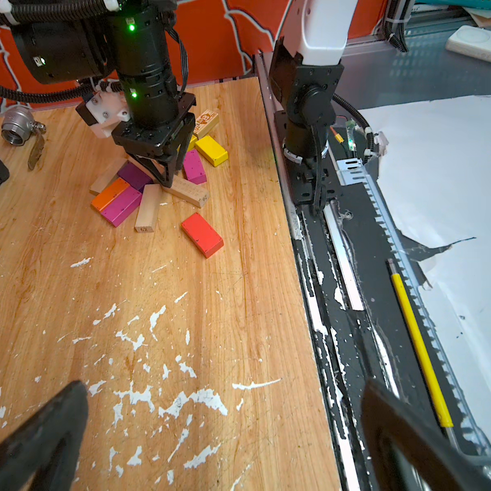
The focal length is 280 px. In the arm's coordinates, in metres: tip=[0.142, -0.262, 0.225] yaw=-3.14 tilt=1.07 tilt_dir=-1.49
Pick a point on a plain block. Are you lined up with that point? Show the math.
Plain block: at (192, 164)
Going straight down, the gripper lands at: (254, 421)
Gap right in the image ≈ -0.075 m
Gap up in the image ≈ 0.328 m
Image right, in the arm's axes = (cos(yaw), sin(yaw)) = (cos(-3.14), sin(-3.14)) = (-1.000, -0.002)
Image up, in the arm's axes = (-sin(yaw), cos(yaw)) = (0.002, -1.000)
Move = gap right * image right + gap up * image up = -0.075 * (-1.000, -0.002) + 0.328 * (0.002, -1.000) = (0.076, -0.328) m
Target = tip + move = (0.142, -0.262) + (0.076, -0.328) = (0.218, -0.590) m
Length of the move = sqrt(0.076^2 + (-0.328)^2) = 0.337 m
Lined up (within 0.02 m)? 0.337 >= 0.02, so no
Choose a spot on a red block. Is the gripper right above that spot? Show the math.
Red block: at (201, 232)
Going straight down, the gripper lands at: (254, 421)
Gap right in the image ≈ -0.058 m
Gap up in the image ≈ 0.204 m
Image right, in the arm's axes = (cos(yaw), sin(yaw)) = (cos(-3.14), sin(-3.14)) = (-1.000, -0.002)
Image up, in the arm's axes = (-sin(yaw), cos(yaw)) = (0.002, -1.000)
Move = gap right * image right + gap up * image up = -0.058 * (-1.000, -0.002) + 0.204 * (0.002, -1.000) = (0.058, -0.204) m
Target = tip + move = (0.142, -0.262) + (0.058, -0.204) = (0.200, -0.466) m
Length of the move = sqrt(0.058^2 + (-0.204)^2) = 0.212 m
Lined up (within 0.02 m)? 0.212 >= 0.02, so no
